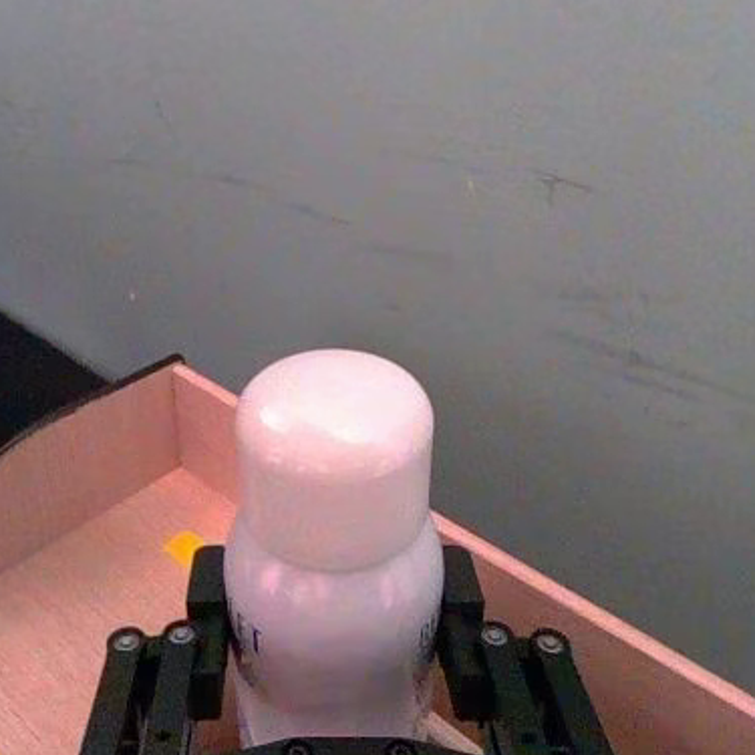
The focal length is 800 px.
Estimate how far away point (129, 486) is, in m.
0.343
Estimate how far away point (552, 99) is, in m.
0.275
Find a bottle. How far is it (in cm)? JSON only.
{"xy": [333, 556], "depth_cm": 12.7}
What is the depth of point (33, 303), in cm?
63.4
